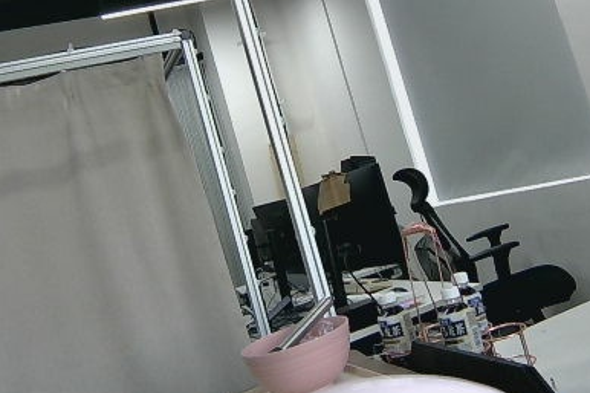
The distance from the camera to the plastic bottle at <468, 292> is 124.8 centimetres.
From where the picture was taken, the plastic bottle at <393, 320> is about 130.0 centimetres away.
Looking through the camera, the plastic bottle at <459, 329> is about 115.2 centimetres away.
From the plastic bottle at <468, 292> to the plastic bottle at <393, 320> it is 15.2 centimetres.
